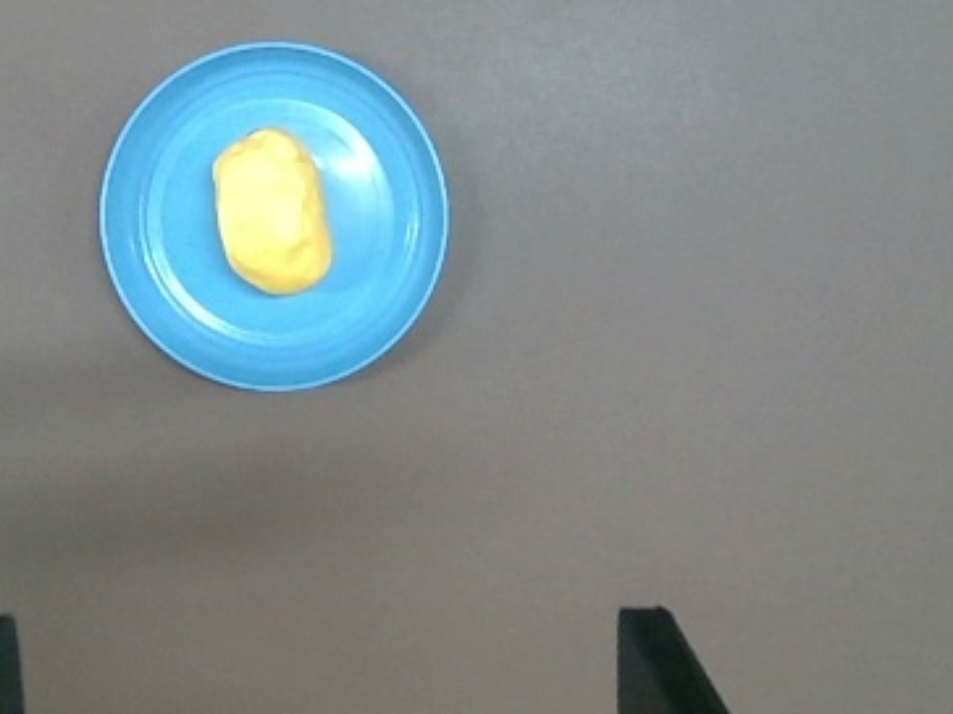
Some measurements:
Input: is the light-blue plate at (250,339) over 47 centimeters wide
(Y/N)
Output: N.
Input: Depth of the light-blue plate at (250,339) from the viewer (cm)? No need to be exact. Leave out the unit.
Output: 59
